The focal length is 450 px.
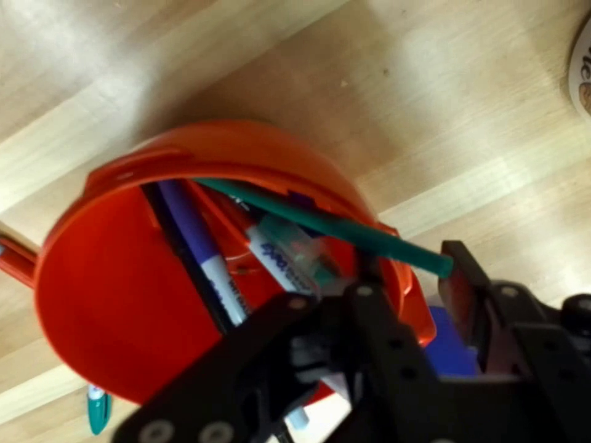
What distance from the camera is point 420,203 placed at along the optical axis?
246 millimetres

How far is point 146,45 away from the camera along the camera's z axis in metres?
0.194

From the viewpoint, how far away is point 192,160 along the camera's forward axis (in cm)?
14.2

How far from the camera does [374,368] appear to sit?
0.288ft

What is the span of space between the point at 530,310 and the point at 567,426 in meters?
0.048

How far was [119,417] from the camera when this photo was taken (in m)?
0.361

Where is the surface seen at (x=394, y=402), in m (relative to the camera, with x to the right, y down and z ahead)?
(0.017, 0.031, 0.076)

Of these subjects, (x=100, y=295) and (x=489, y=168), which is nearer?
(x=100, y=295)

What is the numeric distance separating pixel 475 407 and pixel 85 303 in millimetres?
168

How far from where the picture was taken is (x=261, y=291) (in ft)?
0.826

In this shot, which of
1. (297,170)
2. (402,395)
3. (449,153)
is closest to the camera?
(402,395)

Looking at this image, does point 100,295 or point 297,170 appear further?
point 100,295

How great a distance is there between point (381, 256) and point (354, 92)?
3.55 inches

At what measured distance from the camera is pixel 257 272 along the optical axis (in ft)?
0.836

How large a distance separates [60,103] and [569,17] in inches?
8.88

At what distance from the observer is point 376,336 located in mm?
97

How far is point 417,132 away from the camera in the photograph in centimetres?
21.9

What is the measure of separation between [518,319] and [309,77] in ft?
0.455

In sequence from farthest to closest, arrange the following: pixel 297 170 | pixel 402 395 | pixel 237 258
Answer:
pixel 237 258 > pixel 297 170 > pixel 402 395

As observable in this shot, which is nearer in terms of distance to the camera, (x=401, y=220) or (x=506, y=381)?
(x=506, y=381)

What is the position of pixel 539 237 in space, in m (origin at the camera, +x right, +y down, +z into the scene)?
(0.147, 0.009, 0.262)

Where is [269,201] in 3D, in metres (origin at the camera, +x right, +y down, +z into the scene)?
(-0.009, -0.007, 0.165)

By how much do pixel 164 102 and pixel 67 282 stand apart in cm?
8.7
